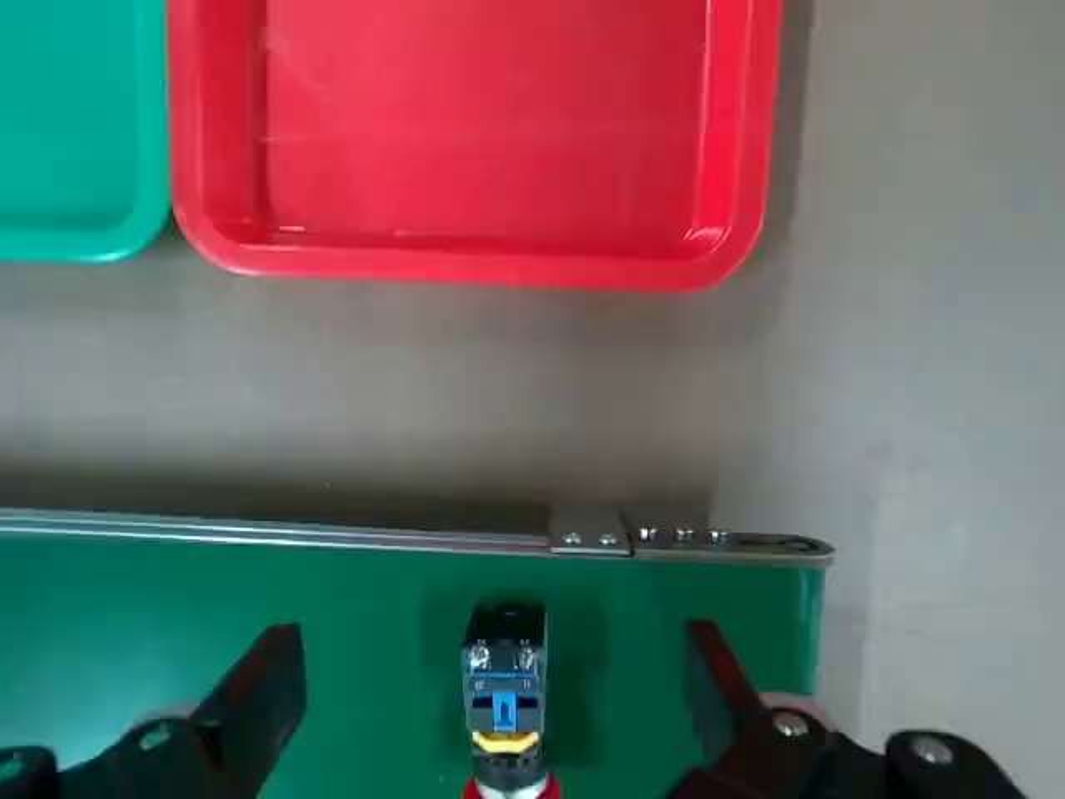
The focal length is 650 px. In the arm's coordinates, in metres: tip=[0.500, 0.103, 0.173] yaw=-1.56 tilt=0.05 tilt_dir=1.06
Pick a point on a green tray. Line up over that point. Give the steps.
Green tray: at (84, 65)
Spot straight below the gripper: (533, 480)
Offset right in the picture ~ -0.216 m
Offset up in the picture ~ 0.203 m
Picture right, in the arm's axes = (cos(yaw), sin(yaw)) = (cos(-1.56), sin(-1.56)) = (0.011, -1.000)
Picture up, in the arm's axes = (-sin(yaw), cos(yaw)) = (1.000, 0.011)
Move = offset right * picture right + offset up * picture up = -0.216 * (0.011, -1.000) + 0.203 * (1.000, 0.011) = (0.201, 0.218) m
New position = tip + move = (0.500, 0.103) + (0.201, 0.218) = (0.701, 0.321) m
Length of the move = sqrt(0.201**2 + 0.218**2) = 0.297 m
Lined up to begin with (within 0.02 m)? 0.297 >= 0.02, so no
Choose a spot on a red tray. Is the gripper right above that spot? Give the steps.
Red tray: at (520, 142)
Spot straight below the gripper: (533, 480)
Offset right in the picture ~ -0.005 m
Offset up in the picture ~ 0.163 m
Picture right, in the arm's axes = (cos(yaw), sin(yaw)) = (cos(-1.56), sin(-1.56)) = (0.011, -1.000)
Picture up, in the arm's axes = (-sin(yaw), cos(yaw)) = (1.000, 0.011)
Move = offset right * picture right + offset up * picture up = -0.005 * (0.011, -1.000) + 0.163 * (1.000, 0.011) = (0.163, 0.007) m
New position = tip + move = (0.500, 0.103) + (0.163, 0.007) = (0.663, 0.110) m
Length of the move = sqrt(0.163**2 + 0.007**2) = 0.163 m
Lined up (within 0.02 m)? 0.163 >= 0.02, so no
